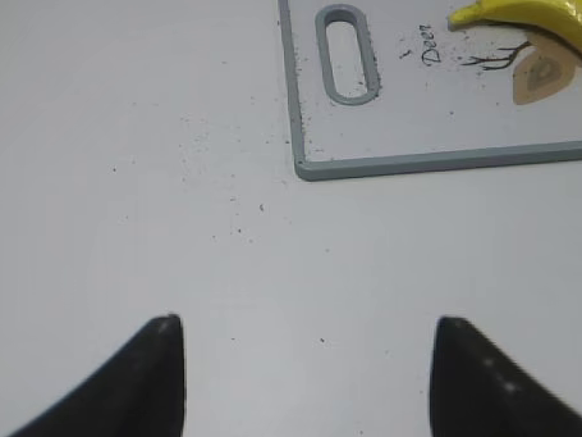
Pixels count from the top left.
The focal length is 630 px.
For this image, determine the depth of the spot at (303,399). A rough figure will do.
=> 334 millimetres
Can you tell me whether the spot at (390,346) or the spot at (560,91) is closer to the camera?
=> the spot at (390,346)
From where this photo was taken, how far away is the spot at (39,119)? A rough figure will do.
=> 450 millimetres
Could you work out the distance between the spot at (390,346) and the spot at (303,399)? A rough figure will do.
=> 56 millimetres
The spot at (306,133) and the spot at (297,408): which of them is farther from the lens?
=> the spot at (306,133)
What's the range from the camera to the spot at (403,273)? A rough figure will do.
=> 372 millimetres
